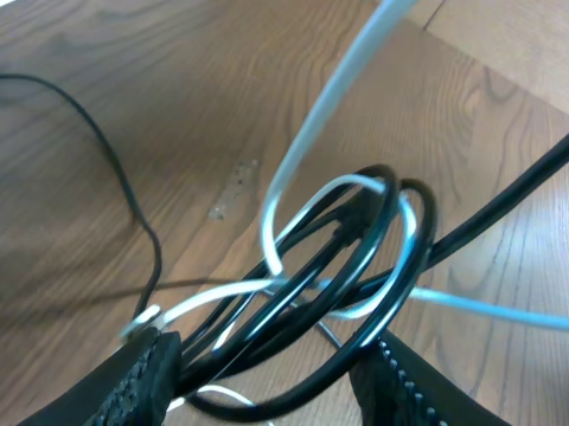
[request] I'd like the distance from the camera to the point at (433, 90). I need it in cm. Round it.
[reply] 57
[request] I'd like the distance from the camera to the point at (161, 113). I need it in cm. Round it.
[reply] 37
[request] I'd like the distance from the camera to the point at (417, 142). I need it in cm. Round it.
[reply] 49
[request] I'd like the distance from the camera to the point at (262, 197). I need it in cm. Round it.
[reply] 36
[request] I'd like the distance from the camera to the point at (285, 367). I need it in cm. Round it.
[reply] 28
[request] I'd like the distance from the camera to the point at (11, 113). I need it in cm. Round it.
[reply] 32
